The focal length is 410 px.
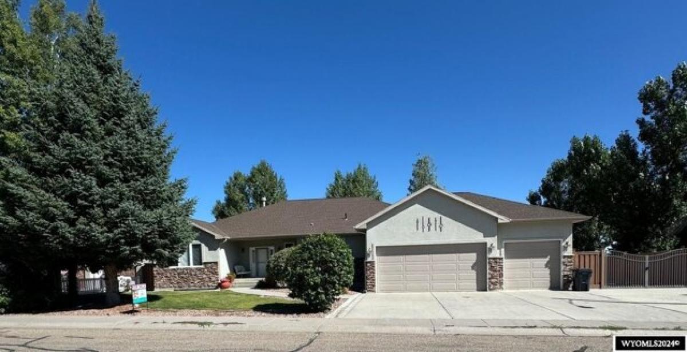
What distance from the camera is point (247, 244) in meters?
25.3

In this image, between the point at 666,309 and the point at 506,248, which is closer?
the point at 666,309

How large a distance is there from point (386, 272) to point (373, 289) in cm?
99

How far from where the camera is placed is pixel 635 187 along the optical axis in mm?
26484

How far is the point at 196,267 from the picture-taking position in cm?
2247

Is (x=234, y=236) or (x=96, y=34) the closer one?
(x=96, y=34)

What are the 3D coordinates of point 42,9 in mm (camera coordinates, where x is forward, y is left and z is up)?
(20172, 14805, 8198)

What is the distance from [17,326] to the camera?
34.9ft

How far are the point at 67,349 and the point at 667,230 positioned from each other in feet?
102

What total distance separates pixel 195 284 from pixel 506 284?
15.8 m

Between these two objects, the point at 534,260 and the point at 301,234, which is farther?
the point at 301,234

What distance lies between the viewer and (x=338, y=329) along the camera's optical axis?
9.52m

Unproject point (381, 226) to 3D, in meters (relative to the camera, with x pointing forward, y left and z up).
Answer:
(19.11, -1.77, -2.38)

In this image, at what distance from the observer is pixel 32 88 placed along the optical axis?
1357 centimetres

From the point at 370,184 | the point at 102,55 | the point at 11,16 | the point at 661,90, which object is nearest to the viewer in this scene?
the point at 102,55

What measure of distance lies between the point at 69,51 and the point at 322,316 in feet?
40.8

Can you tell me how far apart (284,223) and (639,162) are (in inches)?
923

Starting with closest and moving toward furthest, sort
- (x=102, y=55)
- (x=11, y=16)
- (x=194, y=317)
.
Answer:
(x=194, y=317) < (x=102, y=55) < (x=11, y=16)

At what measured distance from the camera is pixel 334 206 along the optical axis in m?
27.1

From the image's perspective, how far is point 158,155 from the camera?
1401 cm

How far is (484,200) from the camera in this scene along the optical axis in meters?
21.6

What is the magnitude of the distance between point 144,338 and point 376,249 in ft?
38.5

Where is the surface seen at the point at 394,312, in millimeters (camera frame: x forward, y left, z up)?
(11922, -1474, -3979)
